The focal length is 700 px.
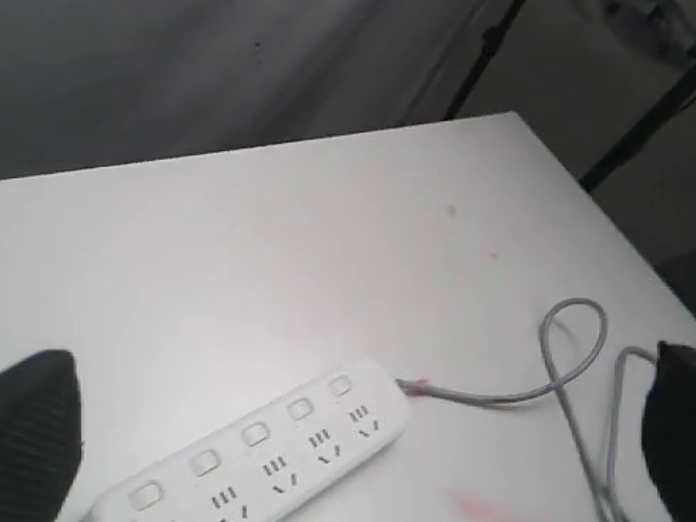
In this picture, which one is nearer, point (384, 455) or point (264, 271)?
point (384, 455)

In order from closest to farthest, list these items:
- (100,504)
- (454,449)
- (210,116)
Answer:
(100,504) < (454,449) < (210,116)

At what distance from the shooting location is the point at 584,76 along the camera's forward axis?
3180 mm

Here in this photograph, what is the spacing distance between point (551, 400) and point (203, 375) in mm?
358

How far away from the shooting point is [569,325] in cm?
79.0

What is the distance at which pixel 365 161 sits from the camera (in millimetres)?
797

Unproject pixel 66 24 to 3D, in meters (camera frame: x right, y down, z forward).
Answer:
(-0.270, -0.227, 0.679)

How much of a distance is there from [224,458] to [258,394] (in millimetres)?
83

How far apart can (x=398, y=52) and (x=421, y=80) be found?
15.6cm

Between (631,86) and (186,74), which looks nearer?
(186,74)

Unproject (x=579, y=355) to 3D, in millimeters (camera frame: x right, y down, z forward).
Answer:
(253, 103, 767)

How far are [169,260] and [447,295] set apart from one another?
0.289 metres

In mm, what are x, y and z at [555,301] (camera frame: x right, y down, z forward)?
(238, 47, 806)

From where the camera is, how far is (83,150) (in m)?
0.821

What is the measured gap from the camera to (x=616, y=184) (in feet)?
8.845

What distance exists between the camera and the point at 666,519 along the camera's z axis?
2.212ft

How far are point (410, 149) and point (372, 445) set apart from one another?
0.432 meters

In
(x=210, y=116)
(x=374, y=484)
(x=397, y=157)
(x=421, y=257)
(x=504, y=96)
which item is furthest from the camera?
(x=504, y=96)

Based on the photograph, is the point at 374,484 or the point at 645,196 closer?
the point at 374,484

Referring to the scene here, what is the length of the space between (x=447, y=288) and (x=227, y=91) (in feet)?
1.367

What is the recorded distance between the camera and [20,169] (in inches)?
30.53

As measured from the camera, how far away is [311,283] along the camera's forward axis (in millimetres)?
644

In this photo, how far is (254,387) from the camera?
1.798 ft
